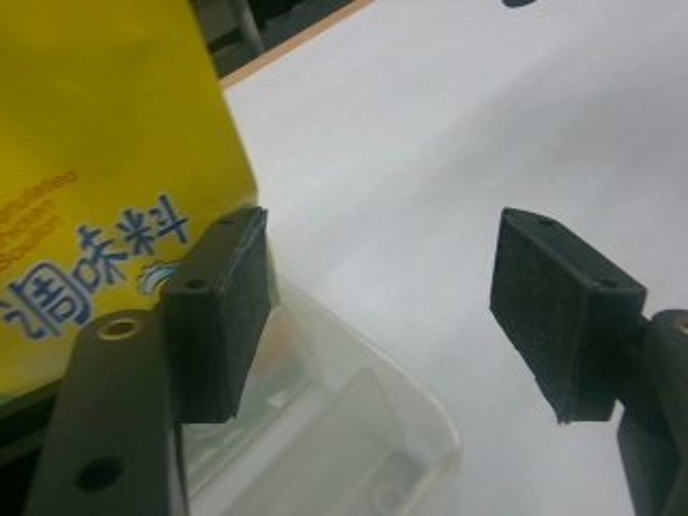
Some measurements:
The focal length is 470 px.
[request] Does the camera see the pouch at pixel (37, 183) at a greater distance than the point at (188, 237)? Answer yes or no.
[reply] no
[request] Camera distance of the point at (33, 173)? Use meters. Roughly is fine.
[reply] 0.11 meters
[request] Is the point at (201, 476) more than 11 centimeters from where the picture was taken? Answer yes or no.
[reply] yes
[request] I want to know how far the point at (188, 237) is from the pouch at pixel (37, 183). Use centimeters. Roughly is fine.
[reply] 4 centimeters
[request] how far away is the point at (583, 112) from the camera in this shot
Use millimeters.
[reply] 320 millimeters
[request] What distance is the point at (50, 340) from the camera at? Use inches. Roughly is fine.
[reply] 5 inches
